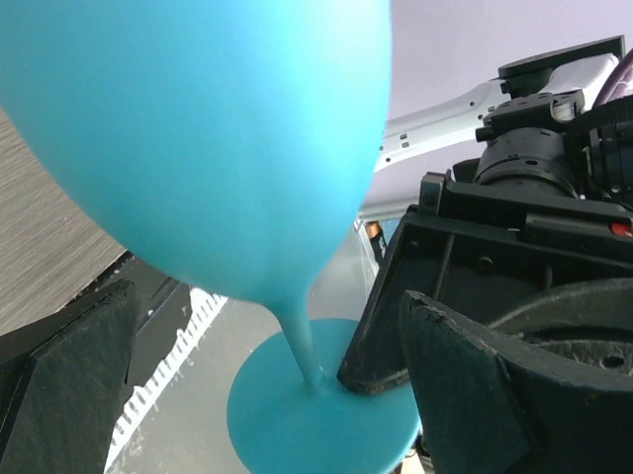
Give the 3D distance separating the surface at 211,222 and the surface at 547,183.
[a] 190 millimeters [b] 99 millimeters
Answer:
[a] 190 millimeters
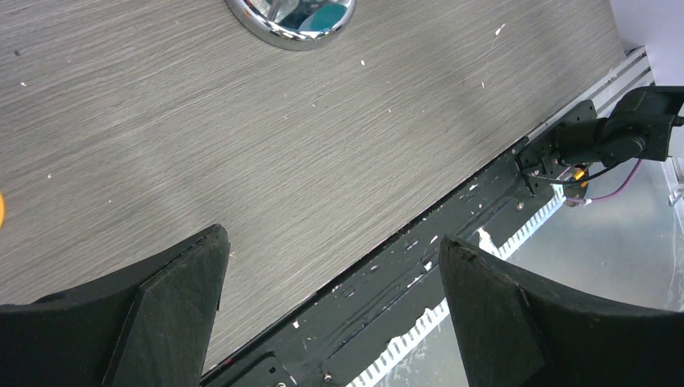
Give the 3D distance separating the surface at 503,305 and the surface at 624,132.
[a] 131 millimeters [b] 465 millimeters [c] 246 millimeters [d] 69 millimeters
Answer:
[b] 465 millimeters
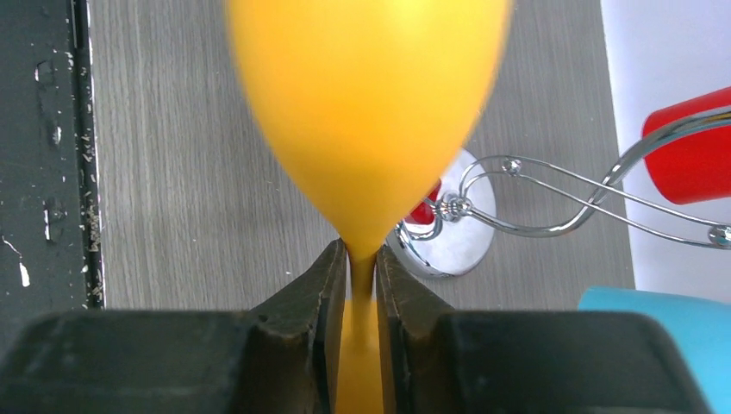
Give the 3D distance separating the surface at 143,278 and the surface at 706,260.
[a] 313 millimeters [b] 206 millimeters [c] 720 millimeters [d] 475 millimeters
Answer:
[c] 720 millimeters
